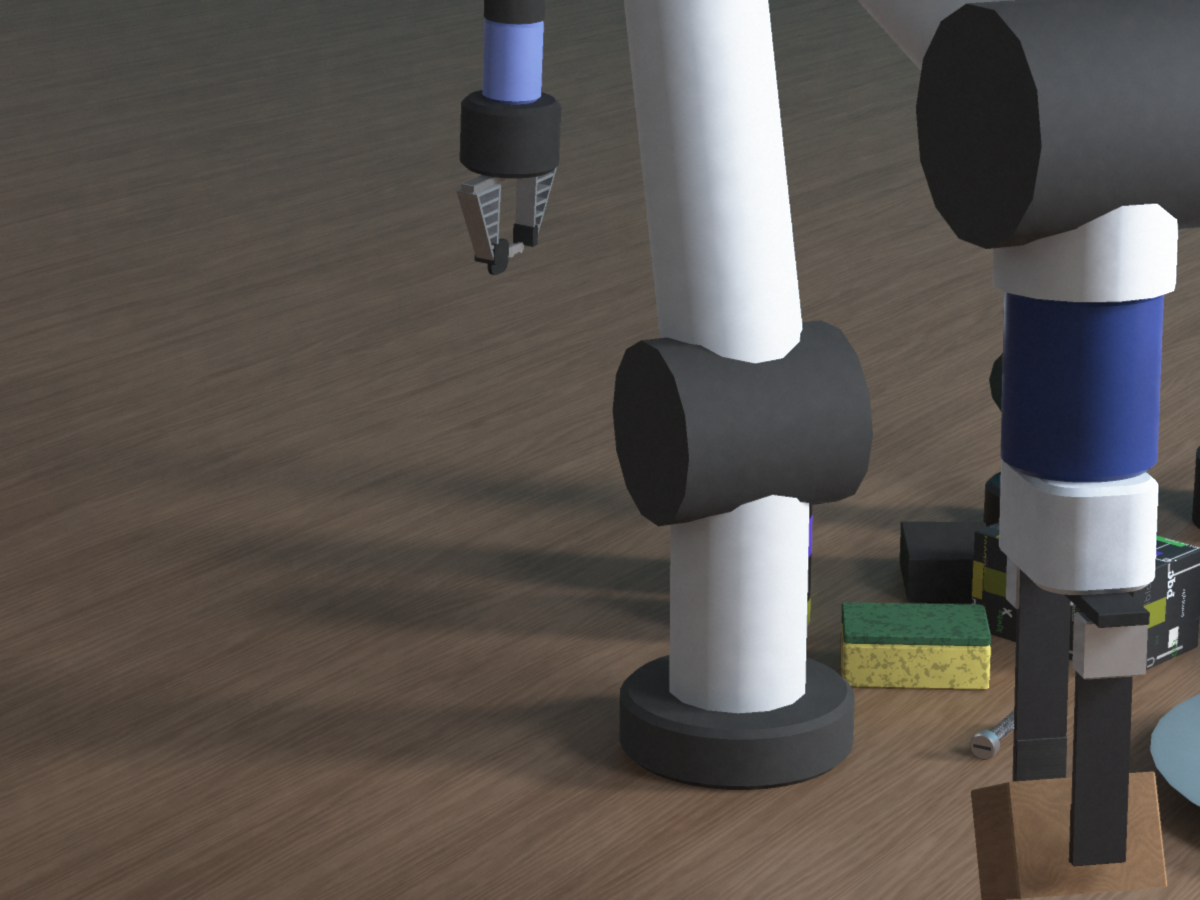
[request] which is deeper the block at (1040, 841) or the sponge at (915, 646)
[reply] The sponge.
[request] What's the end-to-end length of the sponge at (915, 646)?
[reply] Roughly 0.09 meters.
